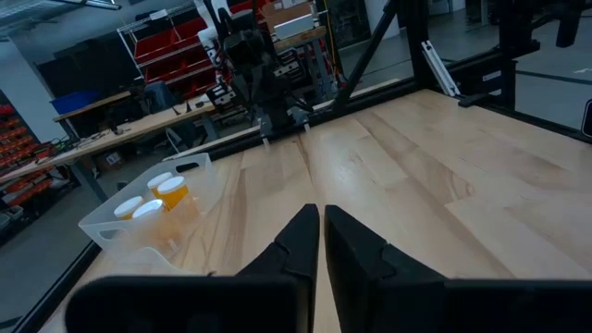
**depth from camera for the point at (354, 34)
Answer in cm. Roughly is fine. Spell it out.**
Five hundred twenty-six centimetres.

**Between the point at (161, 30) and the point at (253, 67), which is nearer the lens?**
The point at (253, 67).

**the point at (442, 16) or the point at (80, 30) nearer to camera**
The point at (80, 30).

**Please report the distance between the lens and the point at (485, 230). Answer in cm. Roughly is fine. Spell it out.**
Twenty-nine centimetres.

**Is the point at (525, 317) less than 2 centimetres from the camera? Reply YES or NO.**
NO.

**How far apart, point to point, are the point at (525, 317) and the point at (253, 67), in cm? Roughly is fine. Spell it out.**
Fifty-three centimetres.

